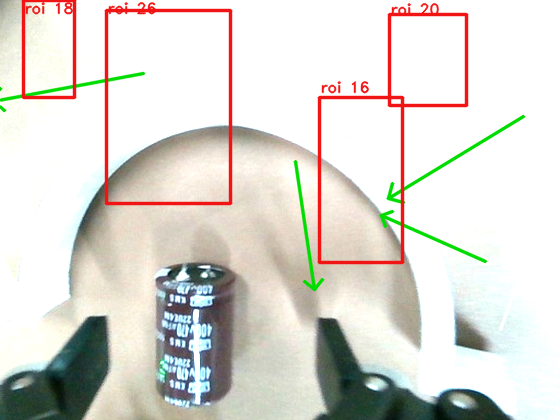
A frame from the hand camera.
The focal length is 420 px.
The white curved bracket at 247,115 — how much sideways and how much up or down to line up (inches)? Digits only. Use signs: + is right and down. (0.5, -3.5)
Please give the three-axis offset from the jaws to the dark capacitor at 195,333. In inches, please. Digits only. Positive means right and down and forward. (-0.2, -0.5, -0.6)
